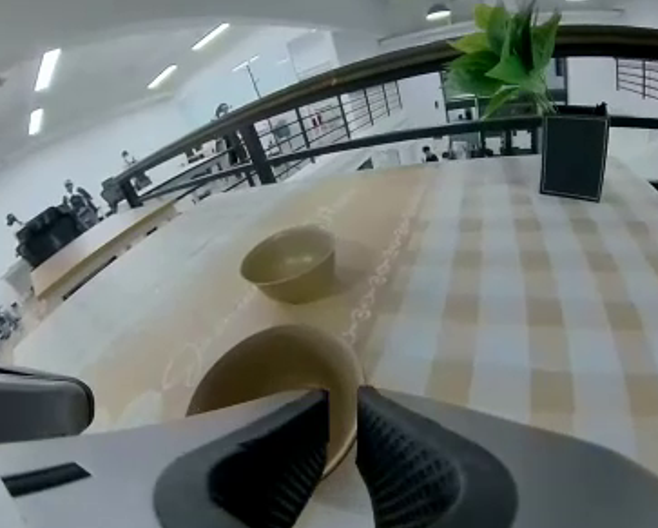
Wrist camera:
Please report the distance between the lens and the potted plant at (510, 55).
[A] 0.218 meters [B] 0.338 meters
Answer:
A
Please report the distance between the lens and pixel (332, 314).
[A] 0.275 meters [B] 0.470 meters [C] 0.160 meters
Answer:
A
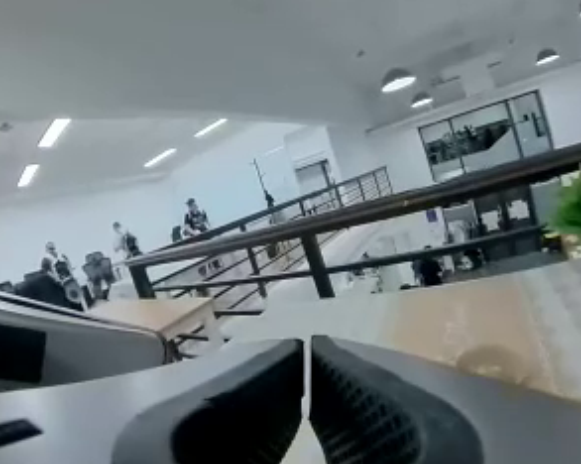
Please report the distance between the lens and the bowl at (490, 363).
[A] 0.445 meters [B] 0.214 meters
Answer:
A
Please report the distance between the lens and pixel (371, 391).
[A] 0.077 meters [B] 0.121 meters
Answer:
A
